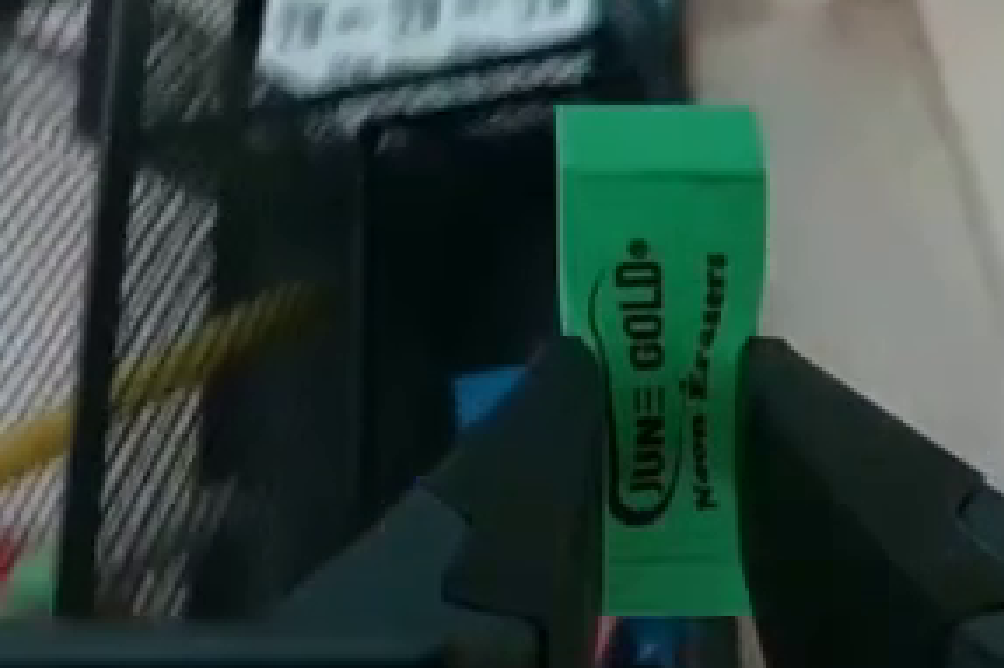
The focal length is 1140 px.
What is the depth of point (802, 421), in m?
0.084
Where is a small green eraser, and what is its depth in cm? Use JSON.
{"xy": [659, 162], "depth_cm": 9.4}
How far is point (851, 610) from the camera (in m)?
0.070
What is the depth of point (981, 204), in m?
0.190
